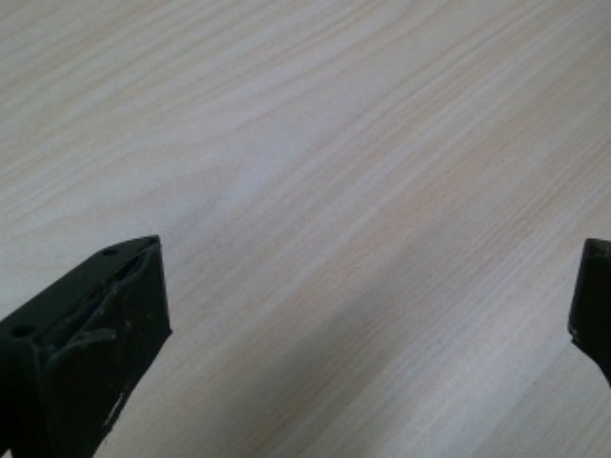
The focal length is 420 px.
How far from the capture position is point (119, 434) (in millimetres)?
131

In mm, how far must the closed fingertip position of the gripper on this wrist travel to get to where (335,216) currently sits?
49

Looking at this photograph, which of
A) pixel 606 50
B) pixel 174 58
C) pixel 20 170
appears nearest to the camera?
pixel 20 170

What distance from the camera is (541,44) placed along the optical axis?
0.201m

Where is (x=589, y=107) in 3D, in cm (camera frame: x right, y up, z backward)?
(13.7, 5.8, -19.0)

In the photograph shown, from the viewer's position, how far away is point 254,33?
186mm

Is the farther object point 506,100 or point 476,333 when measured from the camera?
point 506,100

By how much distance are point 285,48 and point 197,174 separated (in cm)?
7.1

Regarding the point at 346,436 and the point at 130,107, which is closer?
the point at 346,436

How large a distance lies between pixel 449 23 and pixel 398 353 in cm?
16.0

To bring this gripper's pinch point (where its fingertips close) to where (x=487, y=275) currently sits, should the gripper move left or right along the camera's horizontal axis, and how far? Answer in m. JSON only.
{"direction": "right", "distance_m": 0.055}

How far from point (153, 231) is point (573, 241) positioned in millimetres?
167

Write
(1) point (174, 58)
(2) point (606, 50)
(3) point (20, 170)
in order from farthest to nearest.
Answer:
(2) point (606, 50) → (1) point (174, 58) → (3) point (20, 170)

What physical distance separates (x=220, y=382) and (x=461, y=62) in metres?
0.173

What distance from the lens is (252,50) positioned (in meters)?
0.183

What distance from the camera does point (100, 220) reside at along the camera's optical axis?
0.152 metres

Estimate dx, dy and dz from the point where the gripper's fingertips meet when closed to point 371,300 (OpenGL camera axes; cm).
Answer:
(0.8, -1.9, -3.8)

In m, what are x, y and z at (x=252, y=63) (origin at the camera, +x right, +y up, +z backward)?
(-0.022, 0.071, -0.180)

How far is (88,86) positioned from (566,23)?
231mm

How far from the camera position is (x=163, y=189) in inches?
6.22

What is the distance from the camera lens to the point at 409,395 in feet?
0.462

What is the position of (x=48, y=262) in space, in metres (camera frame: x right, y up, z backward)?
(-0.087, -0.011, -0.146)

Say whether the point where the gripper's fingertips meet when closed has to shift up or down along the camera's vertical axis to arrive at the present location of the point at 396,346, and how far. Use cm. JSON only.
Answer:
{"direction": "down", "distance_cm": 3.4}

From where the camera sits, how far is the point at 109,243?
5.91 inches

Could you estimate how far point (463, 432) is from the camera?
0.454 ft

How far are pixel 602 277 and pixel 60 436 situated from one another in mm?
96

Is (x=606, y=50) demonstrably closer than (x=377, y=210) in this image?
No
